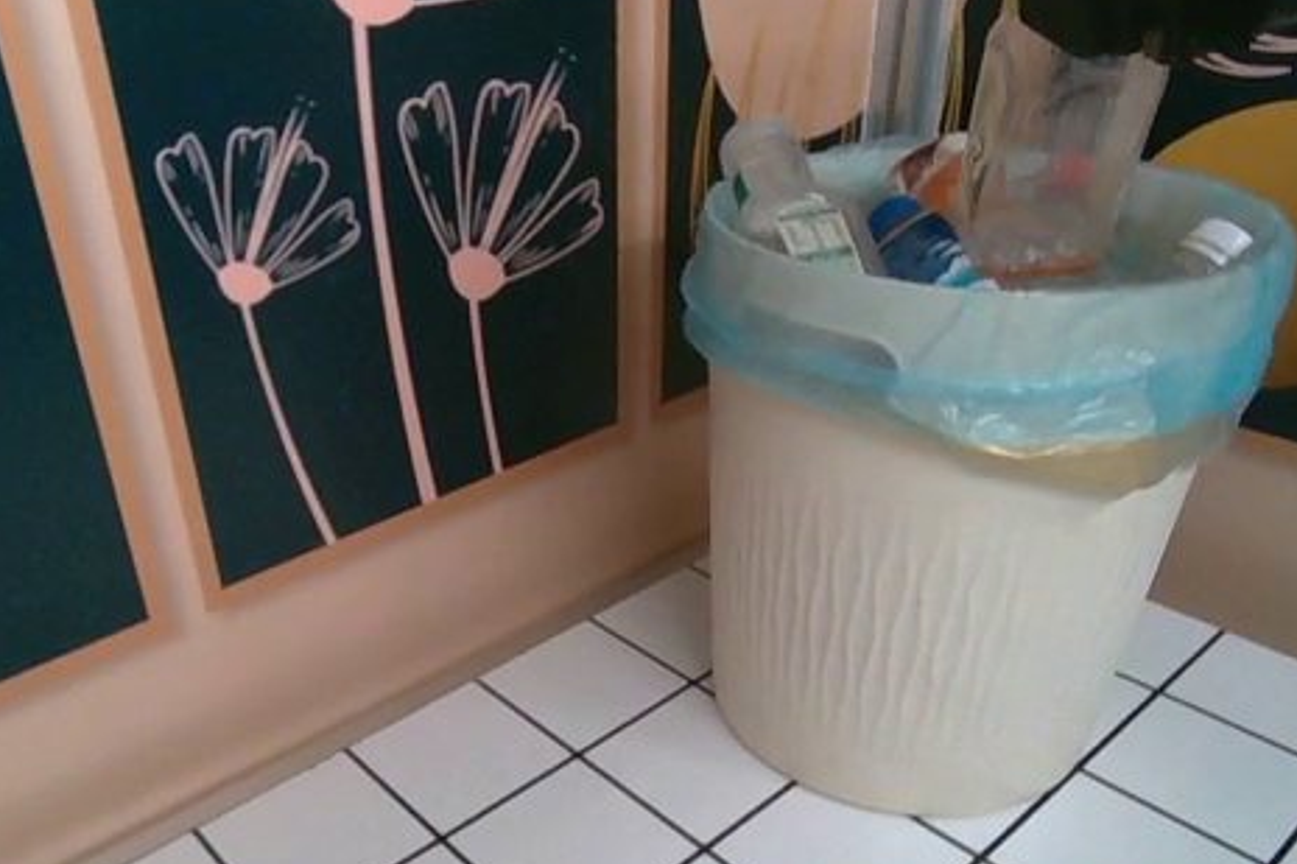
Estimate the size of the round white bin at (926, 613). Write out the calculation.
Physical span ≈ 20.9 cm
Edges: (711, 568), (1117, 659)
Apparent span = √((1117 − 711)² + (659 − 568)²) = 416 px
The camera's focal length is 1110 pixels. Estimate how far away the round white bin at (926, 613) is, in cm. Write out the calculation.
Depth = focal length × physical span / apparent span = 1110 × 20.9 / 416 = 55.8 cm
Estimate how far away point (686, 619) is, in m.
0.767
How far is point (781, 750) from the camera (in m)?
0.621
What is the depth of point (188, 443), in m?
0.574
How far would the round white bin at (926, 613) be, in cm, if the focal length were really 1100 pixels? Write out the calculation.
Depth = focal length × physical span / apparent span = 1100 × 20.9 / 416 = 55.3 cm
